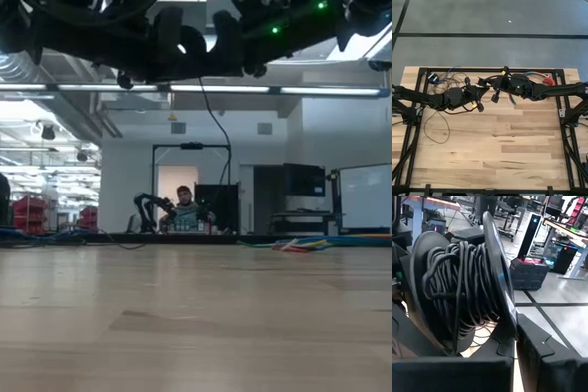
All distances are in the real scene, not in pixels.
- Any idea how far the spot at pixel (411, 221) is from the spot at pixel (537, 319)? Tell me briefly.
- Roughly 174 centimeters in a straight line.
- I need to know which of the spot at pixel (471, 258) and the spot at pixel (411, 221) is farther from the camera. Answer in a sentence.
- The spot at pixel (411, 221) is deeper.
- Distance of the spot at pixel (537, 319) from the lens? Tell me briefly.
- 195 centimeters or so.
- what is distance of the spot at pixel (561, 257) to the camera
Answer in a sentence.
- It's roughly 312 centimeters from the lens.
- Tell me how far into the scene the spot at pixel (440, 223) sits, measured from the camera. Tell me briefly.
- Close to 235 centimeters.
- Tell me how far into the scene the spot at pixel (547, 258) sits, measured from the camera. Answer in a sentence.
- That's 333 centimeters.
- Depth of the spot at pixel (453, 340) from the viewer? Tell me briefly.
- 11 centimeters from the camera.
